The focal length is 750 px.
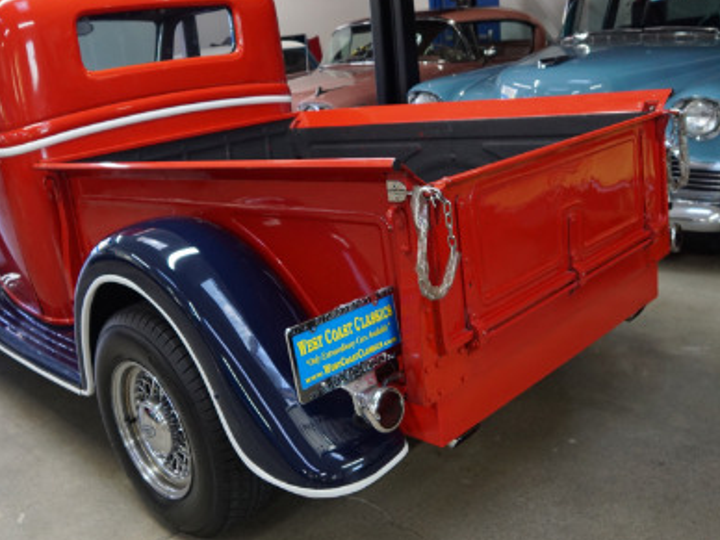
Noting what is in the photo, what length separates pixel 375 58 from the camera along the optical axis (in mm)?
5176

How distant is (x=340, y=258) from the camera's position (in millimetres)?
1860

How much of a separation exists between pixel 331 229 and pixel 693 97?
9.05 feet

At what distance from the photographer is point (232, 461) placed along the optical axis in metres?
2.03

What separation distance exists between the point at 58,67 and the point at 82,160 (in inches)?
14.1

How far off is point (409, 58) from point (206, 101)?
2345 mm

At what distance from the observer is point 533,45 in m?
7.82

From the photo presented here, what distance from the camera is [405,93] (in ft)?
17.0

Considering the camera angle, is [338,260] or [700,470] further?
[700,470]

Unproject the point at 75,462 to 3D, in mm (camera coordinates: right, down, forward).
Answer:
(-1057, 715, 2754)

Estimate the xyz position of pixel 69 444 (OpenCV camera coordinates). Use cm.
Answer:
(-113, 68, 289)

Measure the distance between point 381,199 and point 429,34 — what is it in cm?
584

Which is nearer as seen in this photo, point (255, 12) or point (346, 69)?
point (255, 12)

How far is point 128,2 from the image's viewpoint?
9.58 feet

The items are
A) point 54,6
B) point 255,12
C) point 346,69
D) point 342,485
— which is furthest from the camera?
point 346,69

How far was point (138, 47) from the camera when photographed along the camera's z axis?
10.3ft

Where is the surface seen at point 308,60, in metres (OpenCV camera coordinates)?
(-0.57, -2.34, 8.21)

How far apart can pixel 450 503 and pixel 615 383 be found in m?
1.05

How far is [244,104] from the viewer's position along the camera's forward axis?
10.8 ft

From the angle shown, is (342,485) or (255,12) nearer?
(342,485)

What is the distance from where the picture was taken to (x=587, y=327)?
7.74 feet

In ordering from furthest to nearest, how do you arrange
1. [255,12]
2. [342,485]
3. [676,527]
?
[255,12] → [676,527] → [342,485]

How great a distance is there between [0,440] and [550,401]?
218 cm
